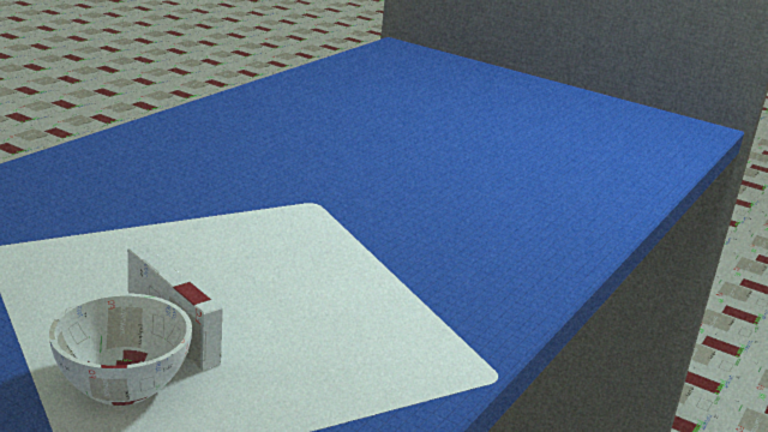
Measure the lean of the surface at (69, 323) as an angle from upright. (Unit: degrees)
Roughly 9 degrees.
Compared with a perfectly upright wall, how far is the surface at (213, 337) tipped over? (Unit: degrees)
Roughly 0 degrees.
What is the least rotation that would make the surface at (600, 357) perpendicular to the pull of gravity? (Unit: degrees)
Roughly 90 degrees.
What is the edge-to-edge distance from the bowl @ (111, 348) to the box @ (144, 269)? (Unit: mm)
Roughly 6 mm.
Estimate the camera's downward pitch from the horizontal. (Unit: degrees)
Roughly 25 degrees.
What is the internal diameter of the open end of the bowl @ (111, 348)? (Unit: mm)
Roughly 77 mm.
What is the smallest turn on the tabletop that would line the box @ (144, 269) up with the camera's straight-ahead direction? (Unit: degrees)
Roughly 44 degrees.
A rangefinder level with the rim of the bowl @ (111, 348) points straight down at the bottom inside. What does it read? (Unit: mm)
Roughly 38 mm.
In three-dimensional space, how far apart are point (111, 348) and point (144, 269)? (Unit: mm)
Roughly 62 mm.
